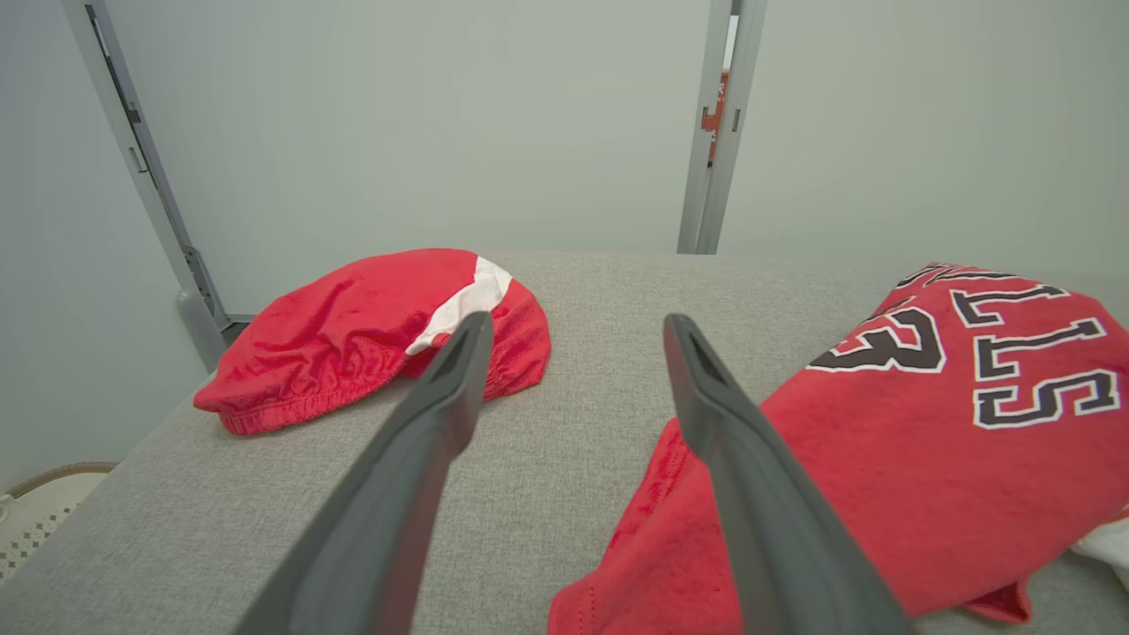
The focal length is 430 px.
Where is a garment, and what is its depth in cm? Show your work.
Position in the image: (355, 332)
Edge pixels: (220, 359), (541, 310)
Apparent size = √((541 − 220)² + (359 − 310)²) = 325 px
Real size ≈ 21.8 cm
Depth = focal length × real size / apparent size = 430 × 21.8 / 325 = 28.8 cm
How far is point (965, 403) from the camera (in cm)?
21.2
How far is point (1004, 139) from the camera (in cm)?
68.6
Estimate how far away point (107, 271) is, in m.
0.530
